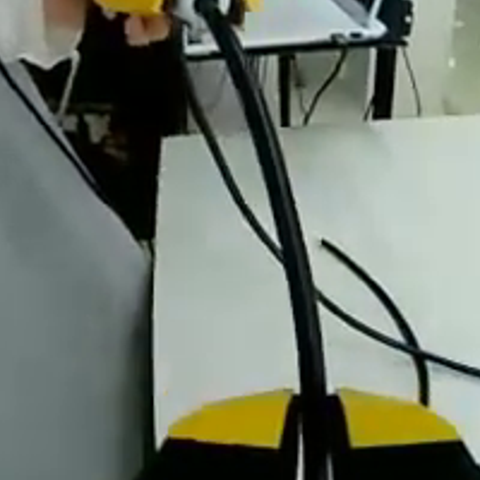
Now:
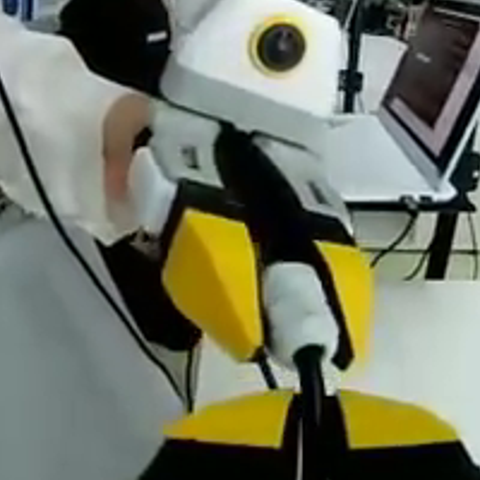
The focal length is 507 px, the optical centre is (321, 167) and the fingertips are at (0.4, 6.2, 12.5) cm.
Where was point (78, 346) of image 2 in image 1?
[33, 190]
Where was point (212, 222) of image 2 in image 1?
out of view
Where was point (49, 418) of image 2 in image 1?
[10, 257]
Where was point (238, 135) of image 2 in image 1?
out of view
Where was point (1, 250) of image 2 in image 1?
out of view
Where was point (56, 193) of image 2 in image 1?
out of view
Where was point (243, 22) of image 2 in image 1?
out of view
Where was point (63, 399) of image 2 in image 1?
[23, 238]
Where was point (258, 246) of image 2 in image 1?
out of view
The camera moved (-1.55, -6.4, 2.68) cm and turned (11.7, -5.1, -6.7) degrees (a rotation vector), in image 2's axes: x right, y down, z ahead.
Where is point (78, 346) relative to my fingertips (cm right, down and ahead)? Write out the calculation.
Same point in image 1: (33, 190)
Lens distortion: too large to triangulate
Estimated depth ≈ 31.1 cm
Right of the camera ≈ -17.2 cm
Down from the camera ≈ 12.7 cm
From the fingertips = (right, down, depth) - fingertips = (-17.2, 12.7, 31.1) - (0.4, 6.2, 12.5) = (-17.6, 6.5, 18.6) cm
Would closing now pinch that exact spot? no
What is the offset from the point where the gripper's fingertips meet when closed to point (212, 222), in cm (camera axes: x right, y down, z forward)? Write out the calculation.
Same point in image 1: out of view, so can't triangulate
Estimated depth ≈ 15.5 cm
Right of the camera = (x - centre x) × depth / focal length = (212 - 321) × 15.5 / 507 = -3.3 cm
Down from the camera = (y - centre y) × depth / focal length = (222 - 167) × 15.5 / 507 = 1.7 cm
From the fingertips = (right, down, depth) - fingertips = (-3.3, 1.7, 15.5) - (0.4, 6.2, 12.5) = (-3.7, -4.5, 3.0) cm
Would closing now pinch that exact spot? no
